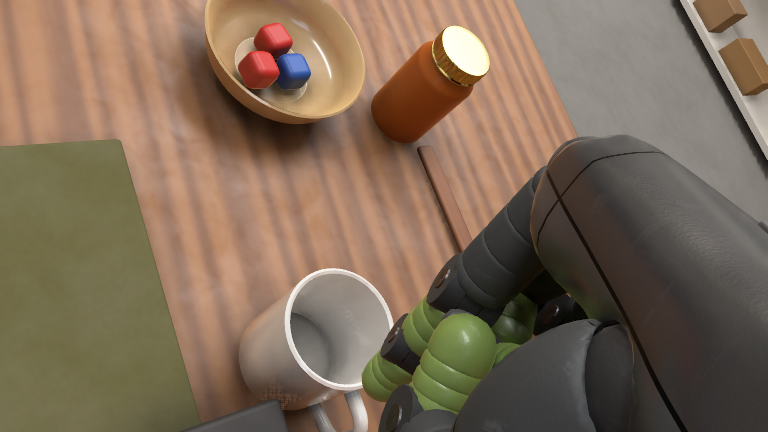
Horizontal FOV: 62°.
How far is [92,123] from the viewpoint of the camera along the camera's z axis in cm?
53.5

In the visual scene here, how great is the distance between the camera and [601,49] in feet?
9.037

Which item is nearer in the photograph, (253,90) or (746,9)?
(253,90)

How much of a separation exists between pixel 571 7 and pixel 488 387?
292.1cm

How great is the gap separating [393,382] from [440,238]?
512 millimetres

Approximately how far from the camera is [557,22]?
265.0 centimetres

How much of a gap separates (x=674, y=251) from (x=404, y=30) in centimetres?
74.2

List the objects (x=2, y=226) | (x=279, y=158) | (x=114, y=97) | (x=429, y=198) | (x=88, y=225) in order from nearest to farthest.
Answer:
(x=2, y=226) → (x=88, y=225) → (x=114, y=97) → (x=279, y=158) → (x=429, y=198)

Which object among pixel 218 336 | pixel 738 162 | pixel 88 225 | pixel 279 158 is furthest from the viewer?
pixel 738 162

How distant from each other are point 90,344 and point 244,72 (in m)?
0.287

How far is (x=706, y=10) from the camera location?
10.613 ft

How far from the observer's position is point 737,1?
320.6cm

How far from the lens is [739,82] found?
124.09 inches

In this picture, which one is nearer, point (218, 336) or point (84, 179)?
point (84, 179)

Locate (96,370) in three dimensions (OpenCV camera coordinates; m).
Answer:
(-0.196, 0.105, 0.439)

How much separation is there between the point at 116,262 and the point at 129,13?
256 mm

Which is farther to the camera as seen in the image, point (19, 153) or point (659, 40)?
point (659, 40)

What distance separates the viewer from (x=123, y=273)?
0.474 m

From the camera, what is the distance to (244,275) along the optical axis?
0.552 meters

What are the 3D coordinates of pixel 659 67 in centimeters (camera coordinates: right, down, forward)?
(127.3, -68.6, 297.7)

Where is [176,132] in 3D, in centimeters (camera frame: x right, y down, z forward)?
(-18.5, -7.4, 57.3)

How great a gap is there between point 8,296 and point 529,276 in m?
0.398

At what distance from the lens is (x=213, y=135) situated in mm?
592
